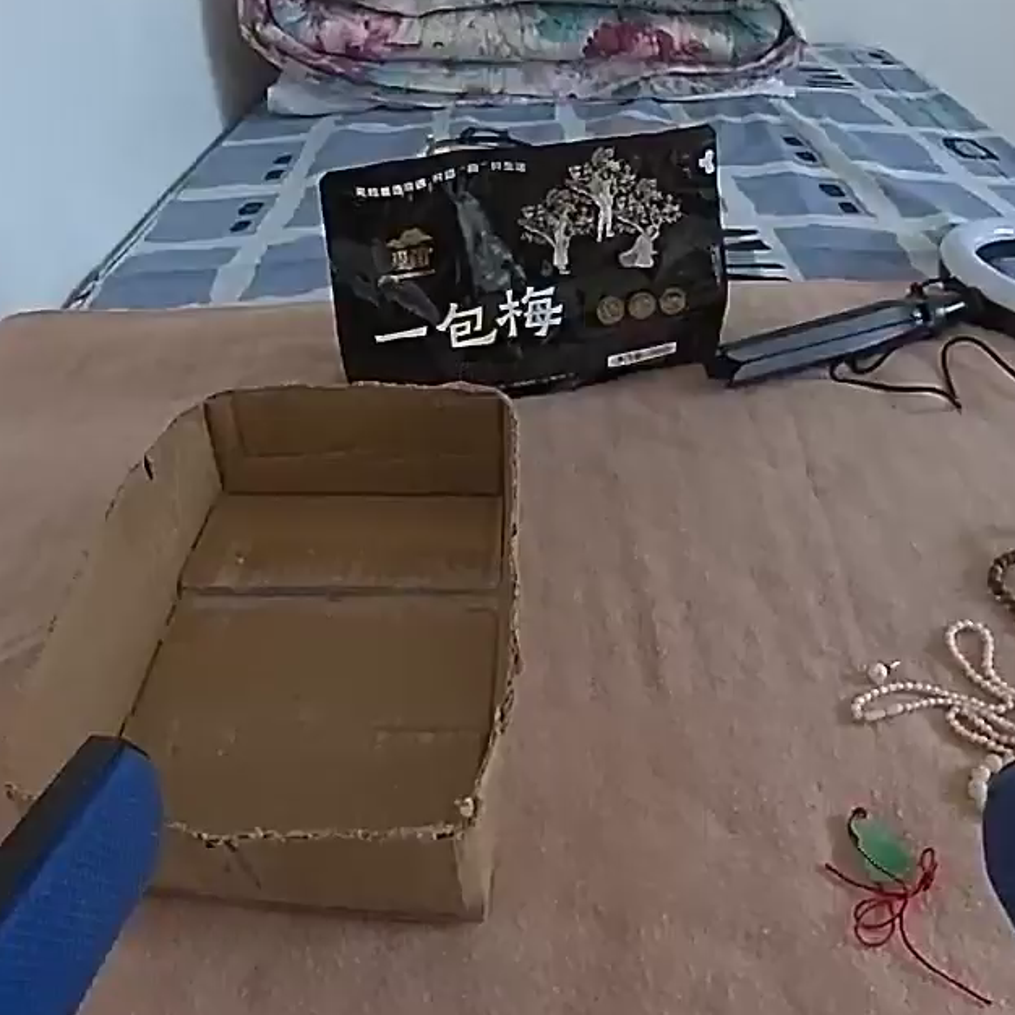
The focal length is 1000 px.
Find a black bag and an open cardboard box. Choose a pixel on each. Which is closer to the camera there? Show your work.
Black bag: pixel (529, 258), depth ≈ 57.0 cm
Open cardboard box: pixel (318, 647), depth ≈ 42.2 cm
Comparison: 42.2 < 57.0
Closer to the camera: open cardboard box
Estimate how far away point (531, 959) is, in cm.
30.7
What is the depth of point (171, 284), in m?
0.775
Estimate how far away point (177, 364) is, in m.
0.637
